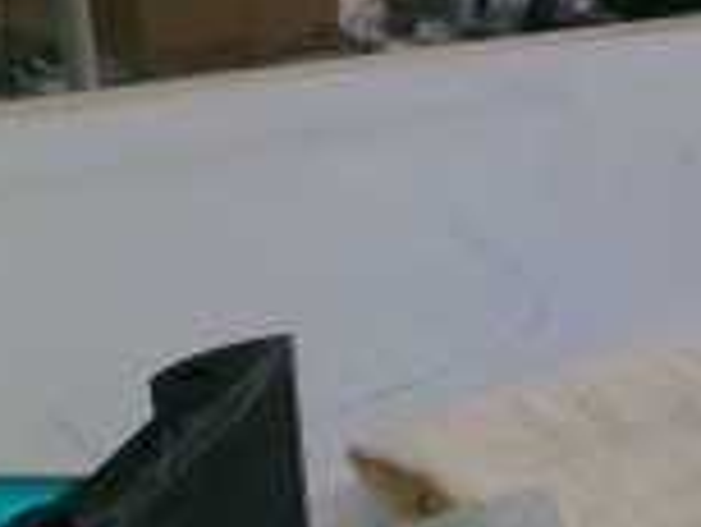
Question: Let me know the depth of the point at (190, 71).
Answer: 2.52 m.

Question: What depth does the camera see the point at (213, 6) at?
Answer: Roughly 2.48 m from the viewpoint.

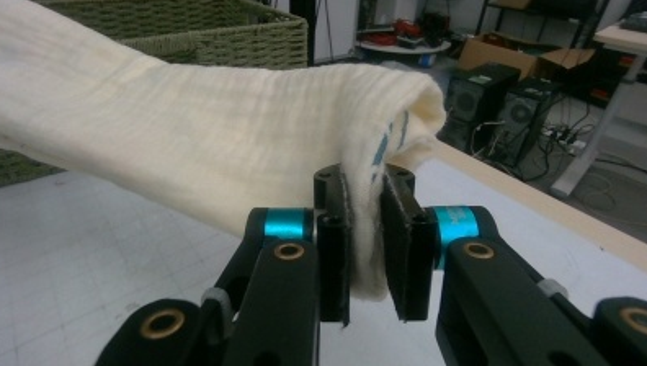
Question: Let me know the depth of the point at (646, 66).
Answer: 1.35 m.

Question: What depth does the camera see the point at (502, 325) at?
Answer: Roughly 0.05 m from the viewpoint.

